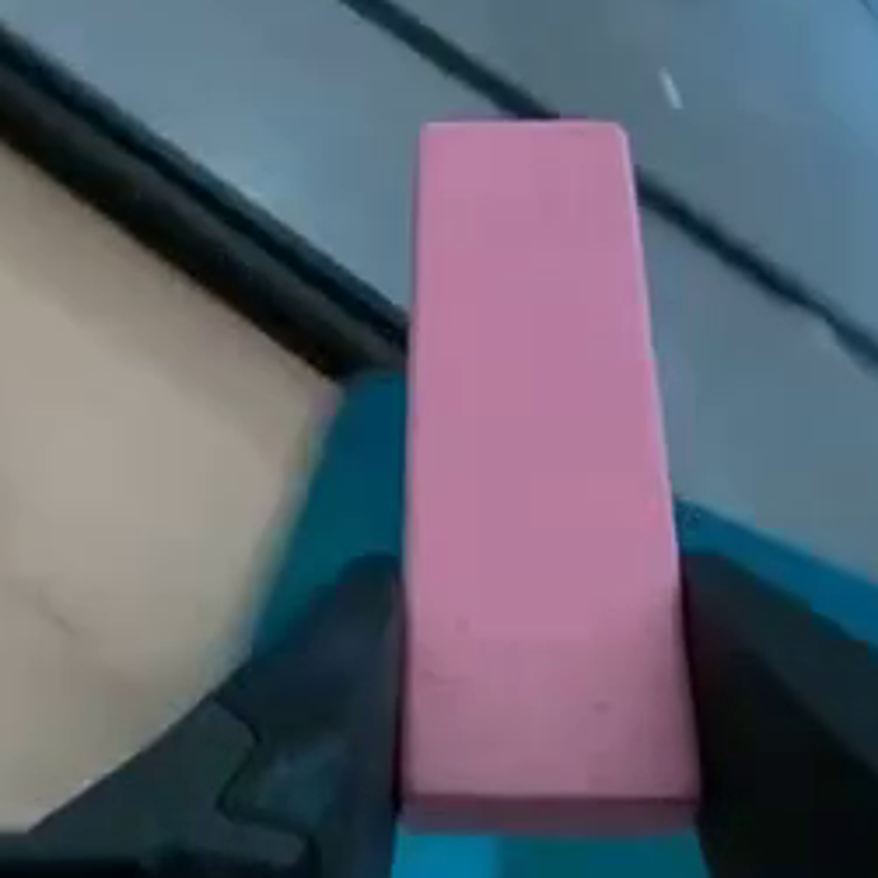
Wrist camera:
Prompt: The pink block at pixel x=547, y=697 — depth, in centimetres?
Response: 9.3 cm

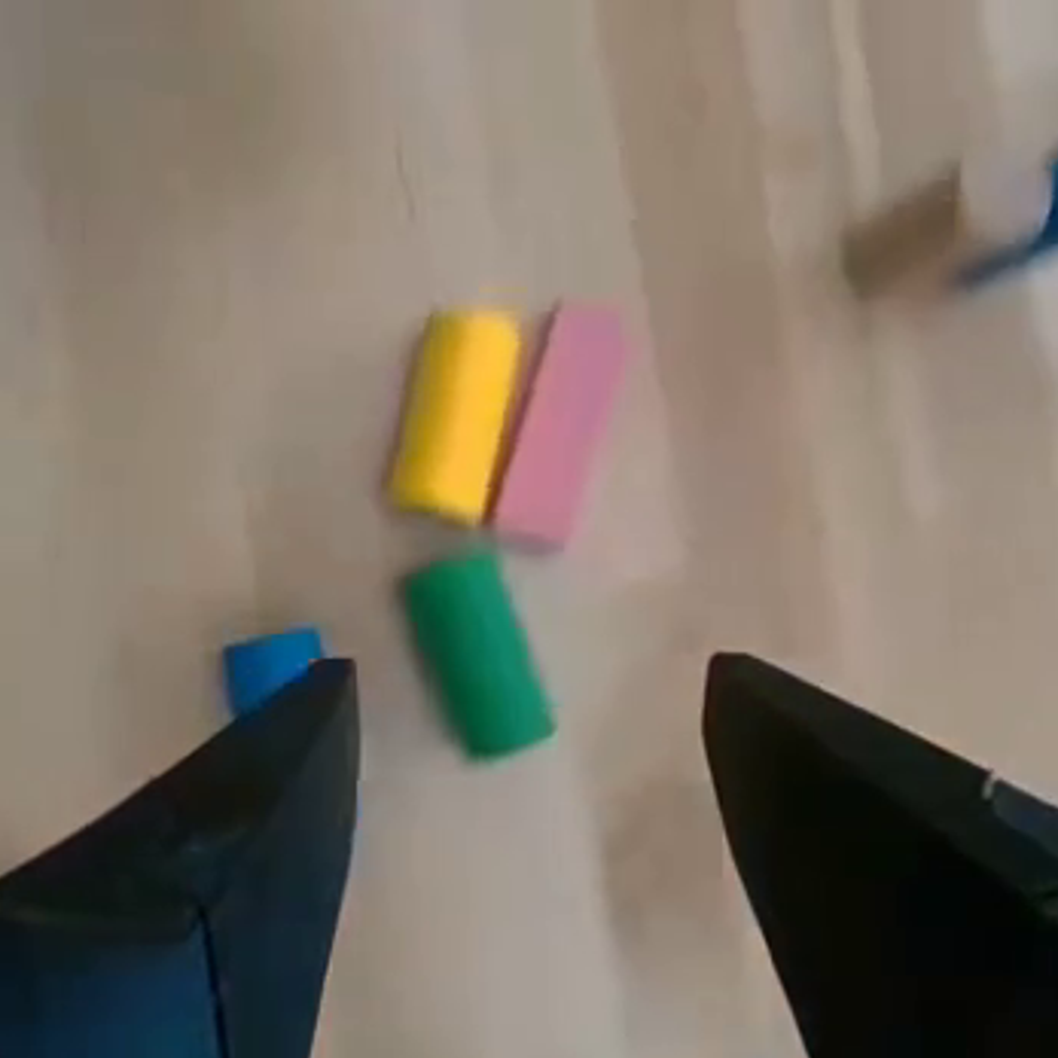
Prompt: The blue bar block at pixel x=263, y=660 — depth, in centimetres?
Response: 28.5 cm

